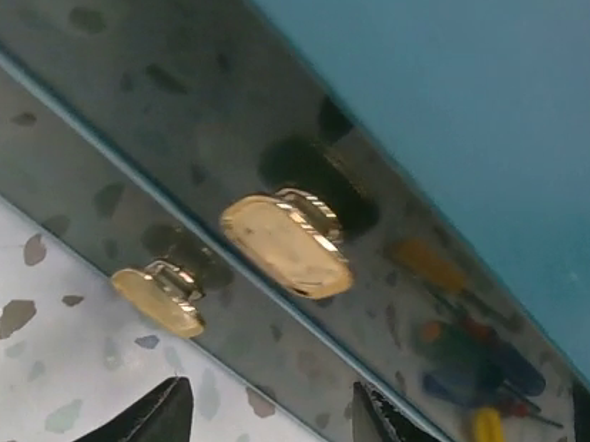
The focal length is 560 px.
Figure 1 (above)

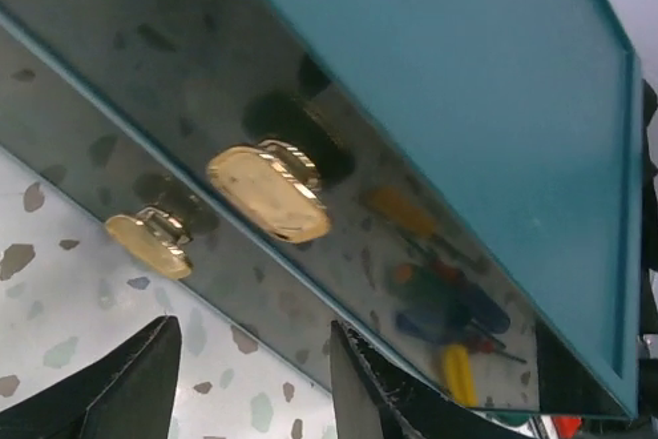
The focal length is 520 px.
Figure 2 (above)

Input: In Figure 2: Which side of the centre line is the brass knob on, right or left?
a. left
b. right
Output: a
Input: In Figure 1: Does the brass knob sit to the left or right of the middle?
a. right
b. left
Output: b
